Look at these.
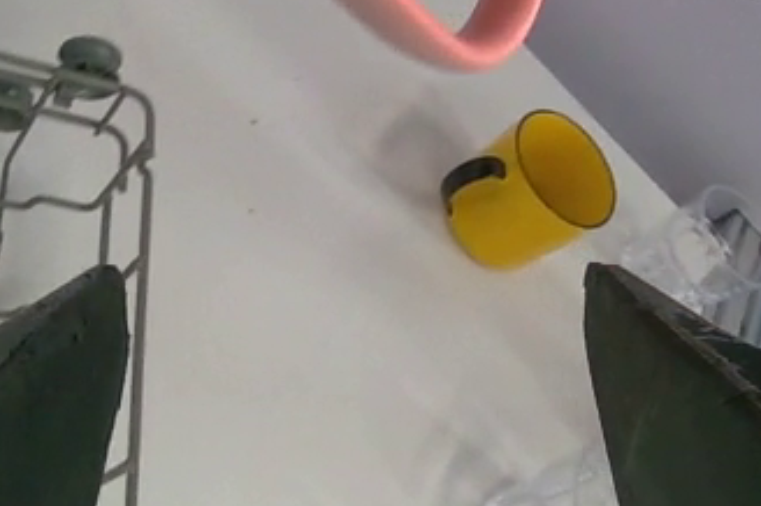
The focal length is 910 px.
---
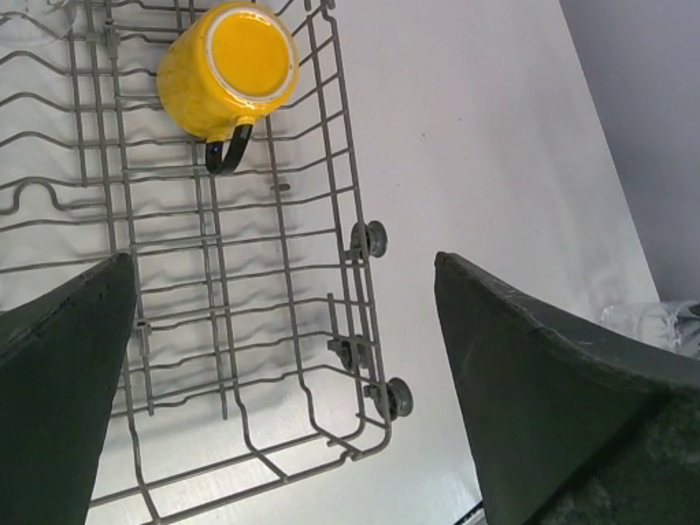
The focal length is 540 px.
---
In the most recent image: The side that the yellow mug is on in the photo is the left.
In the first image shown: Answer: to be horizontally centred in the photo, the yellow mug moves left.
